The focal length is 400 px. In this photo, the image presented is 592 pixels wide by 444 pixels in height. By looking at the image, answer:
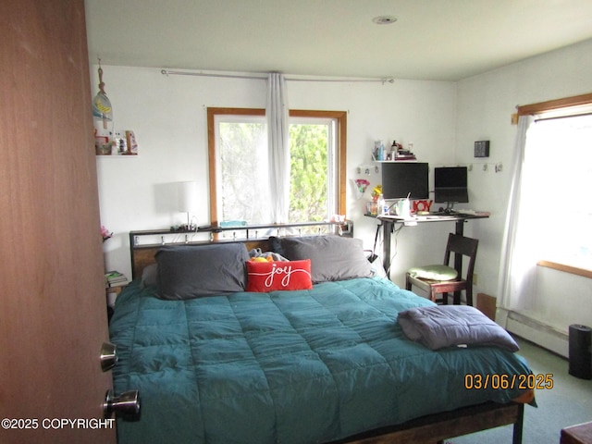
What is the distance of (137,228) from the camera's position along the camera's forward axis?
11.9ft

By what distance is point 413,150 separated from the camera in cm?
439

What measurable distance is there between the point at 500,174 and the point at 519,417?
2.46m

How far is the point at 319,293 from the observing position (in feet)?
9.98

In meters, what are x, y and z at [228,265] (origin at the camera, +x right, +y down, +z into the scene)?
(-0.53, 0.34, 3.14)

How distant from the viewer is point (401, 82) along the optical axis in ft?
14.0

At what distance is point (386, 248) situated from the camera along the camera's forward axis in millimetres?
4066

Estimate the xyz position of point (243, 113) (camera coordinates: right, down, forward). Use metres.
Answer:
(-0.50, -1.04, 3.82)

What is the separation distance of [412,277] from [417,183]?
3.28 feet

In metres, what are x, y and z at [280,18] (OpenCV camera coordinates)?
(-0.09, -1.25, 2.45)

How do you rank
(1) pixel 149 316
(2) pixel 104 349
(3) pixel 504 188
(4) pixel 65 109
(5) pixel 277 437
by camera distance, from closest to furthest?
(4) pixel 65 109 < (2) pixel 104 349 < (5) pixel 277 437 < (1) pixel 149 316 < (3) pixel 504 188

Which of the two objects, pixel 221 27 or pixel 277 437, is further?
pixel 221 27

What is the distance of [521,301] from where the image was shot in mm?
3578

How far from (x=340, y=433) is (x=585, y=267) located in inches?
102

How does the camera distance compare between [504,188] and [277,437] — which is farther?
[504,188]

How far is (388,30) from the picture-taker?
8.80 ft

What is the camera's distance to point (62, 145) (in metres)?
0.67

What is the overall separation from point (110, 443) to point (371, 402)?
1233 mm

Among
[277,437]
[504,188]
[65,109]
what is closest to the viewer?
[65,109]

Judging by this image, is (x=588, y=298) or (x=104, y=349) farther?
(x=588, y=298)

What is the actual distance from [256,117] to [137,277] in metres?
1.86

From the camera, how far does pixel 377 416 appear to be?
5.94 ft

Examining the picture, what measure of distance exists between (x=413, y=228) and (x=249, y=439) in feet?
10.8
